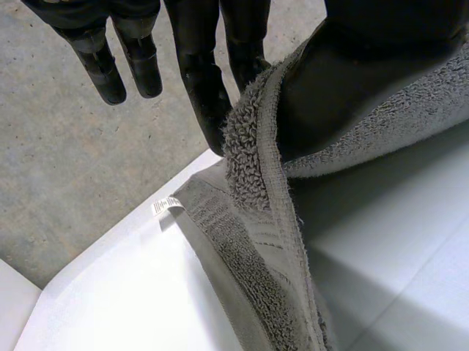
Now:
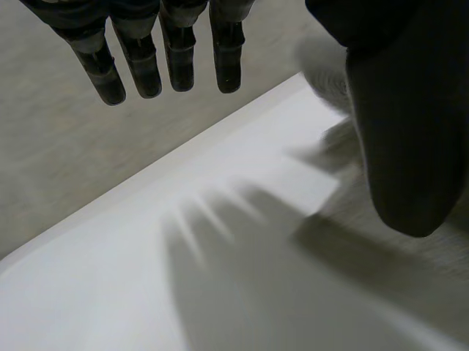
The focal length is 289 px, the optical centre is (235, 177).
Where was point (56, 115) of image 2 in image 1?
[87, 144]
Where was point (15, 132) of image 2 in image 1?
[54, 163]
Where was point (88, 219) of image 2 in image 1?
[130, 230]
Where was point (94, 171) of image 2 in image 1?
[124, 189]
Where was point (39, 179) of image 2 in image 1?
[78, 202]
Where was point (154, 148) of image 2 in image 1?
[175, 162]
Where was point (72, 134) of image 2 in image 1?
[102, 159]
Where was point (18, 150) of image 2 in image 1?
[58, 178]
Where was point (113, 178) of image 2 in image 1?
[141, 193]
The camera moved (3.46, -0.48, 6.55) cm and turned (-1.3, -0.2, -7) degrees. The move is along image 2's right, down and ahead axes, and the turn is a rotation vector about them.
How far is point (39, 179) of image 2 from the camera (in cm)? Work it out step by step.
Same point in image 1: (78, 202)
Lens distortion: small
Corrected for the turn = (78, 202) rotated by (1.3, 0.2, 7) degrees = (78, 176)
Parallax in x = 78 - 39 = 39 px
Pixels from centre = 78 - 235 = -157 px
Depth = (focal length * move right - pixels from centre * move ahead) / parallax = (289 * 3.46 - (-157) * 6.55) / 39 = (999.94 - (-1028.35)) / 39 = 2028.29 / 39 = 52.0 cm
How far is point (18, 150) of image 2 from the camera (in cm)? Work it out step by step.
Same point in image 1: (58, 178)
Lens distortion: small
Corrected for the turn = (58, 178) rotated by (1.3, 0.2, 7) degrees = (61, 150)
Parallax in x = 61 - 18 = 43 px
Pixels from centre = 61 - 235 = -174 px
Depth = (focal length * move right - pixels from centre * move ahead) / parallax = (289 * 3.46 - (-174) * 6.55) / 43 = (999.94 - (-1139.7)) / 43 = 2139.64 / 43 = 49.8 cm
